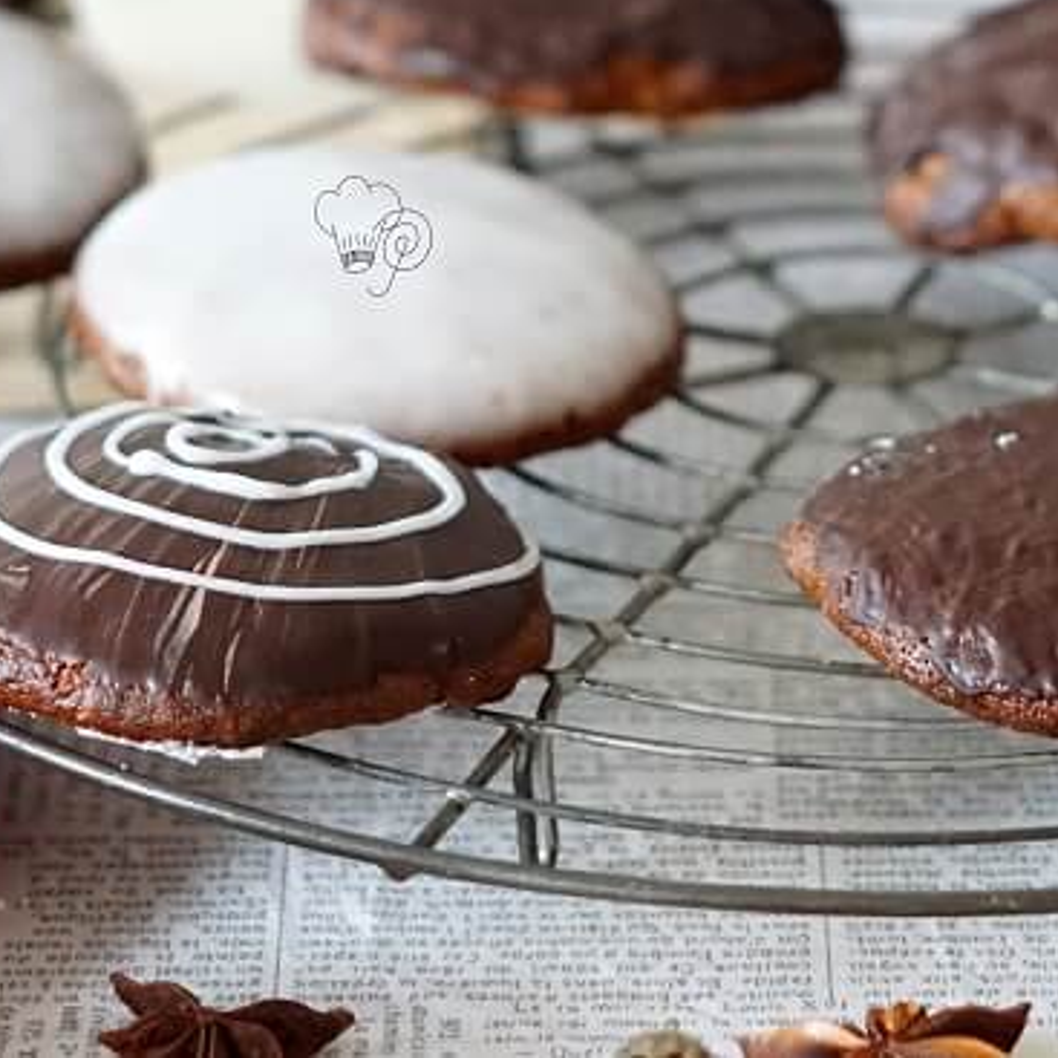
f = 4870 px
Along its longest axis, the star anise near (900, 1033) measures 3.3 centimeters.
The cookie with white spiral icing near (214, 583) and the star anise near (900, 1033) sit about 9.9 centimeters from each other.
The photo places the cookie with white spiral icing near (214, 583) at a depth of 59.4 centimeters.
